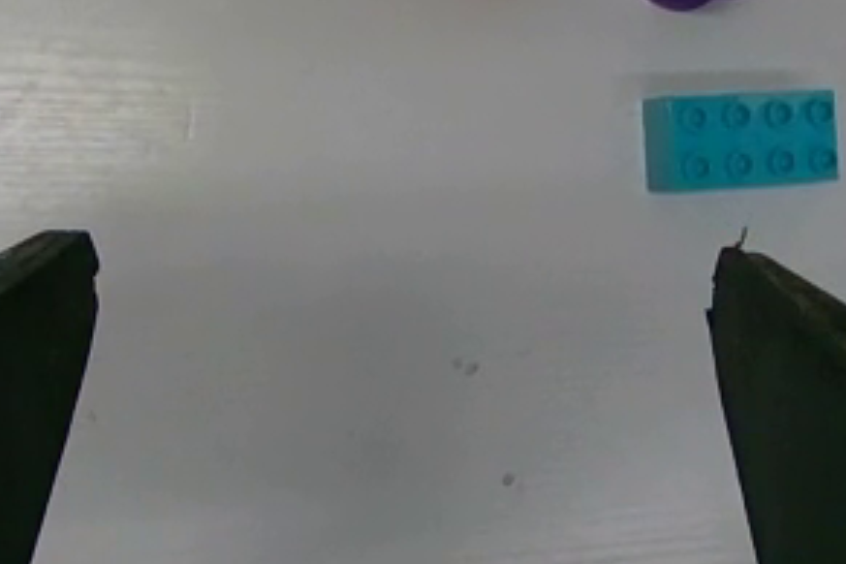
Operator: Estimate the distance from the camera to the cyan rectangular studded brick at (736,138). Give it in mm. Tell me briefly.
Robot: Somewhere near 377 mm.
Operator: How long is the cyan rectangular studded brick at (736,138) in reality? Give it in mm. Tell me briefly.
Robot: About 66 mm.
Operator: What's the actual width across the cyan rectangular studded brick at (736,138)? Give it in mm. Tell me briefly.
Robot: It's about 31 mm across.
